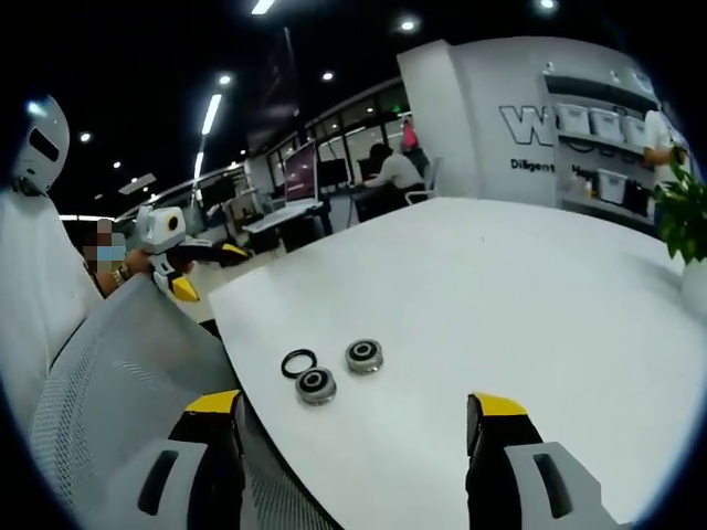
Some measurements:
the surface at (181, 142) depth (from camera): 266.7 centimeters
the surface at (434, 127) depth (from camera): 198.0 centimeters
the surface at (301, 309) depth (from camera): 39.0 centimeters
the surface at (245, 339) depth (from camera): 33.7 centimeters
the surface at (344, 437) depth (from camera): 17.5 centimeters
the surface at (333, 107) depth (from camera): 318.9 centimeters
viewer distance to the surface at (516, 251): 43.1 centimeters
